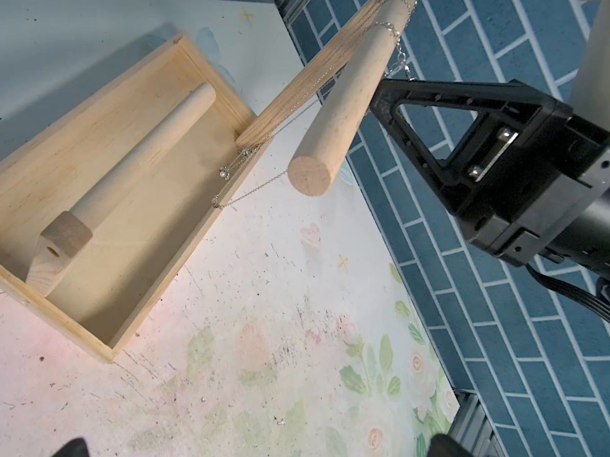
**do i go right to grab the jewelry display stand at (x=118, y=268)? True or false?**
False

**How far ahead, along the approach direction, is the jewelry display stand at (x=118, y=268) from the gripper fingers in cm?**
20.9

